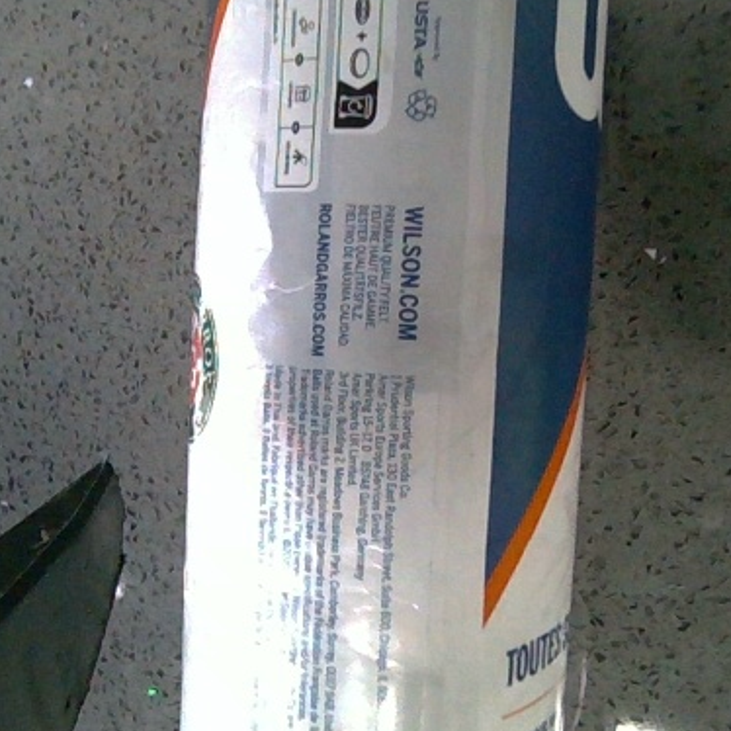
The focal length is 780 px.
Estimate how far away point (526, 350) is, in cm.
12.1
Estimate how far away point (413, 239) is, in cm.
11.5
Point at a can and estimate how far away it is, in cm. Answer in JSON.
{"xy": [403, 112], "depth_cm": 11.4}
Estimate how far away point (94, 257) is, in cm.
22.0
